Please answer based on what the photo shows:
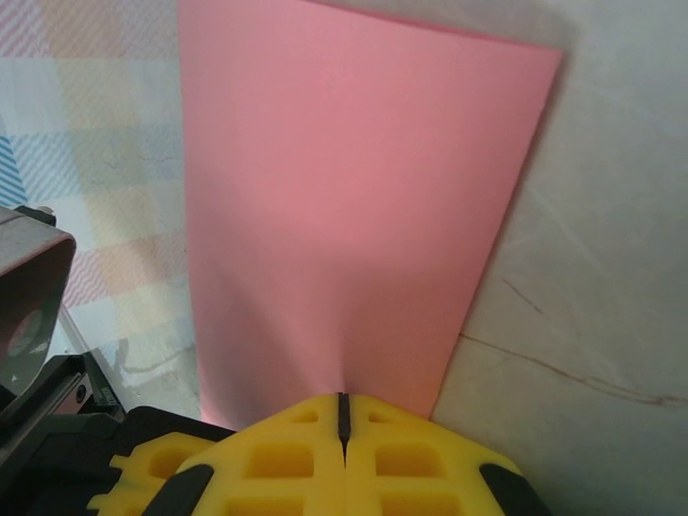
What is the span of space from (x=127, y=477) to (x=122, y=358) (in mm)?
237

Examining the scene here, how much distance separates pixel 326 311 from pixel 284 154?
0.04 meters

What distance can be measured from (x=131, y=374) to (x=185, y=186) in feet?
0.73

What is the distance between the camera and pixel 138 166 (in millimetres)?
161

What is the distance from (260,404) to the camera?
0.13 m

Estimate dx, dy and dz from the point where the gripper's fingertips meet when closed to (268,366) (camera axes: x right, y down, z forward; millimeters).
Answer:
(-22, -5, 27)

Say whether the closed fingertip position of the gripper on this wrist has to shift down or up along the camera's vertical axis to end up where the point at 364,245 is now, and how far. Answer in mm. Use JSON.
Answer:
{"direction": "up", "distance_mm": 38}

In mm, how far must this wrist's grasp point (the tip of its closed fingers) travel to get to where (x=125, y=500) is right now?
56

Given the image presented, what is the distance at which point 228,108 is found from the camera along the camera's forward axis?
0.329ft

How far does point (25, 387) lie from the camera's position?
122mm

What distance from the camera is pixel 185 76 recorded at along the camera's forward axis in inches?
4.39

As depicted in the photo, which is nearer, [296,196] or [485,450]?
[485,450]

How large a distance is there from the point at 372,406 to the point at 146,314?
170mm

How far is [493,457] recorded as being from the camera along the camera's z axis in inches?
2.55

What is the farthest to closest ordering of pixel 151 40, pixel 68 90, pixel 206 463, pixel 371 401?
pixel 68 90, pixel 151 40, pixel 371 401, pixel 206 463

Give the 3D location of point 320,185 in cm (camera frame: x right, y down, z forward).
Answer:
(-0.4, -1.4, 8.2)

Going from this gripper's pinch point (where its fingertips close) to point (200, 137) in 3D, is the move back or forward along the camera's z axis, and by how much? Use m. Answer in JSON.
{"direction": "forward", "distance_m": 0.022}

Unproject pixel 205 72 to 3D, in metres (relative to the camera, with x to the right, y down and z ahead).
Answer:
(-0.033, -0.046, 0.103)

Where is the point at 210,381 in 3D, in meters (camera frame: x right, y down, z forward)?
(-0.050, 0.047, 0.164)

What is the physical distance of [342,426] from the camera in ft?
0.25

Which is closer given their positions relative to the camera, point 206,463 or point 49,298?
point 206,463

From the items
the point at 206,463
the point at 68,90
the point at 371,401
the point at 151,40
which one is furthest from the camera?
the point at 68,90

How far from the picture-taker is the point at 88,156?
21.4cm

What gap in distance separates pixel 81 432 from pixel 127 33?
119mm

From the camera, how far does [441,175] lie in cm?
6.2
